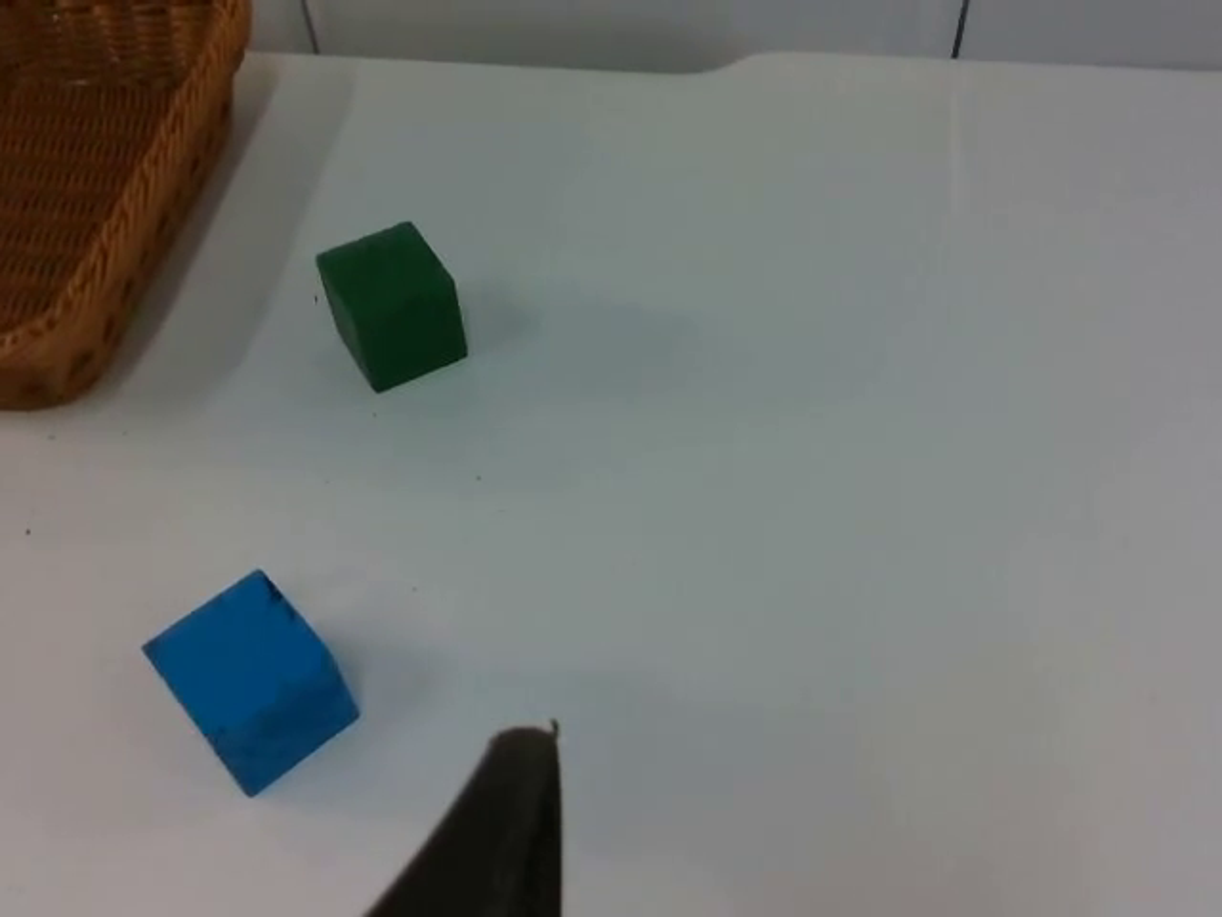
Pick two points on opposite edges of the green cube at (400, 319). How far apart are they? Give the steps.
Real size ≈ 6.8 cm
Opposite edges: (369, 236), (422, 375)
Size in pixels = √((422 − 369)² + (375 − 236)²) = 149 px
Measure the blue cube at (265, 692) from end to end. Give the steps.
Real size ≈ 6.7 cm
Opposite edges: (203, 606), (309, 753)
Size in pixels = √((309 − 203)² + (753 − 606)²) = 181 px
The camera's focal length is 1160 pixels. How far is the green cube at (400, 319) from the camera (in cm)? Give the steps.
Distance from the camera = focal length × real size / size in pixels = 1160 × 6.8 / 149 = 52.9 cm
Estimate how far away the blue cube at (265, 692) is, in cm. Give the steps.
Distance from the camera = focal length × real size / size in pixels = 1160 × 6.7 / 181 = 42.9 cm
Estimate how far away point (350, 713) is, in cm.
43.8
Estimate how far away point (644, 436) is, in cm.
52.7
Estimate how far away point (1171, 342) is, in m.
0.552
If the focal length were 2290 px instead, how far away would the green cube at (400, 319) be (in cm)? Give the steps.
Distance from the camera = focal length × real size / size in pixels = 2290 × 6.8 / 149 = 104.5 cm
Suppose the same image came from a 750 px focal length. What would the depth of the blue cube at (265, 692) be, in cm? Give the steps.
Distance from the camera = focal length × real size / size in pixels = 750 × 6.7 / 181 = 27.8 cm
